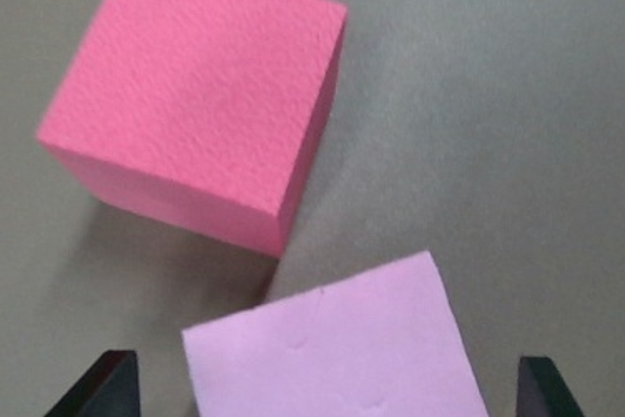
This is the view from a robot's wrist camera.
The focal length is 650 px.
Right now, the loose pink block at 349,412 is twenty-six millimetres from the gripper tips.
